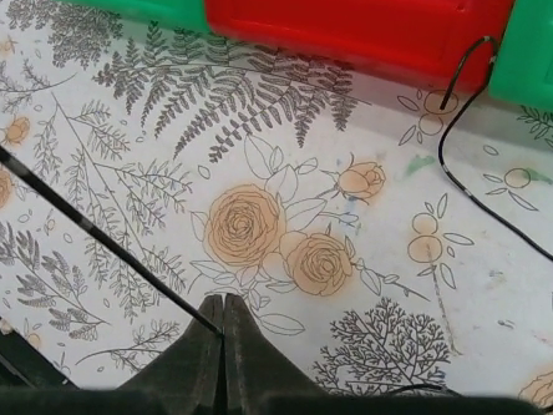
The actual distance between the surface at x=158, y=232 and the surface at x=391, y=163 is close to 11.6 cm.
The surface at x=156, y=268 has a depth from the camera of 23.8 cm.
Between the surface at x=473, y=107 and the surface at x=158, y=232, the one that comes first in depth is the surface at x=473, y=107.
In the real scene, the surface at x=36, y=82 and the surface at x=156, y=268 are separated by 15.7 cm, point to point.
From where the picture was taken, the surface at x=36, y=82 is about 30.2 cm away.
